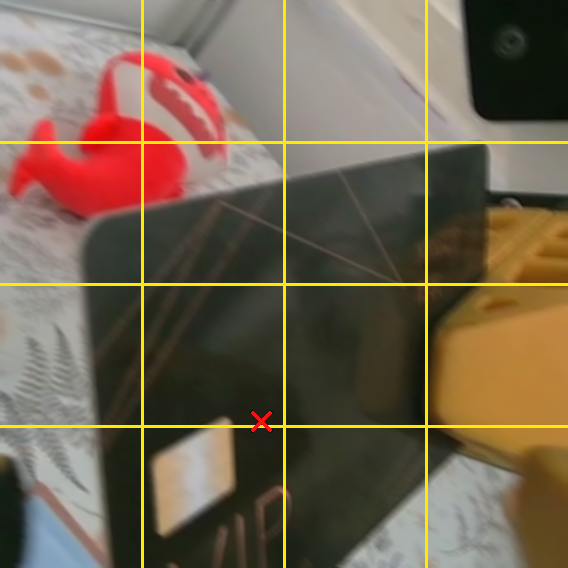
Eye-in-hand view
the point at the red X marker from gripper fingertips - 0.021 metres
